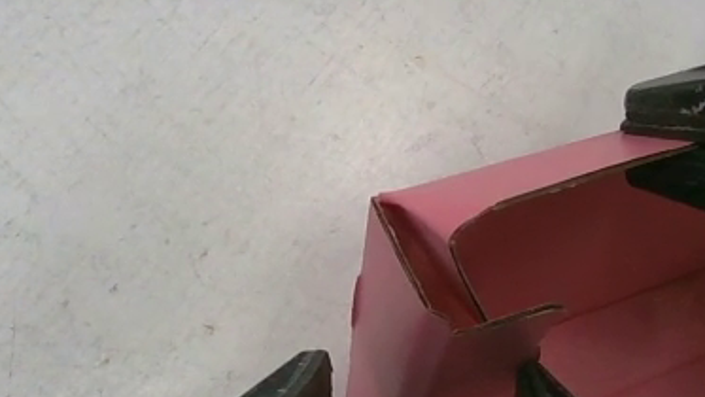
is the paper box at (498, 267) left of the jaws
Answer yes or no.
No.
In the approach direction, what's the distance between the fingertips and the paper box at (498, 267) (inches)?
1.0 in.
